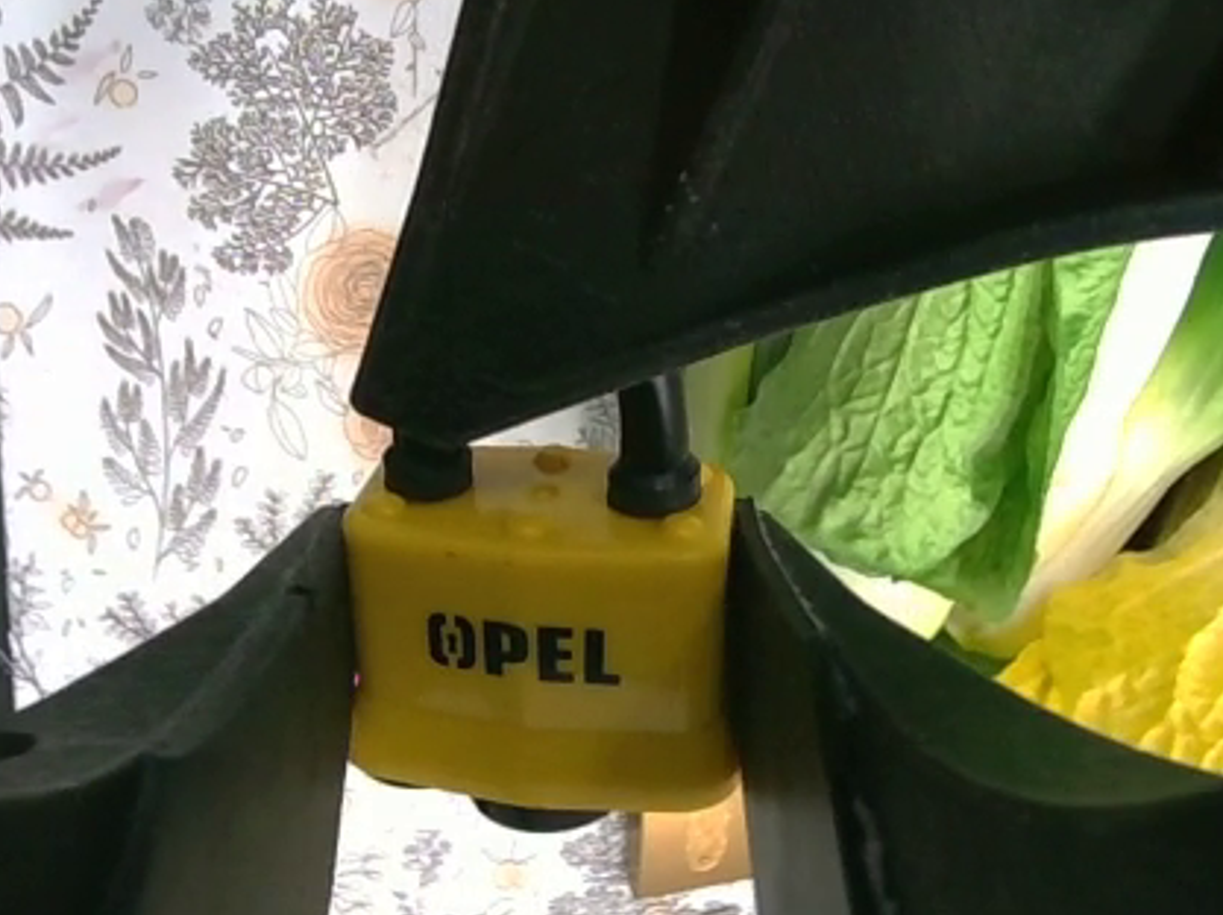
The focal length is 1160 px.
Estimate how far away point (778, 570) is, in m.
0.12
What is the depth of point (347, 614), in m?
0.13
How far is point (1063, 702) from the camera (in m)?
0.30
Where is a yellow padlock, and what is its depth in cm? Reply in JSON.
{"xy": [538, 626], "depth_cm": 12.7}
